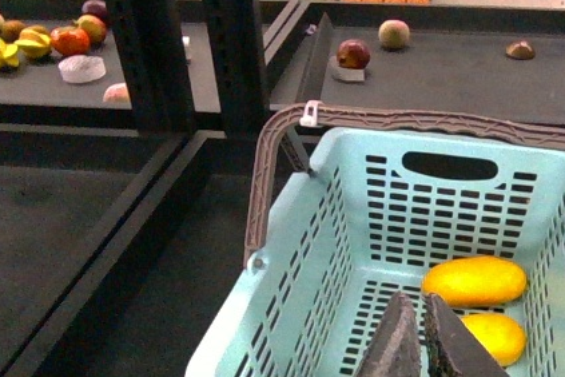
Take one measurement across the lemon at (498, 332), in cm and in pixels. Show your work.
Physical span ≈ 5.8 cm
Edges: (481, 313), (520, 357)
Span in the image = √((520 − 481)² + (357 − 313)²) = 59 px
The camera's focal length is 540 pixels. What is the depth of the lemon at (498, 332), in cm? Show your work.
Depth = focal length × physical span ÷ span in the image = 540 × 5.8 ÷ 59 = 53.1 cm
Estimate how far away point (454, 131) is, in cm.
38.4
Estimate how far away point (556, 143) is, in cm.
36.6
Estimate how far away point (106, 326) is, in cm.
60.2
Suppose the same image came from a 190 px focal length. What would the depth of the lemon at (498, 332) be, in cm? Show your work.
Depth = focal length × physical span ÷ span in the image = 190 × 5.8 ÷ 59 = 18.7 cm
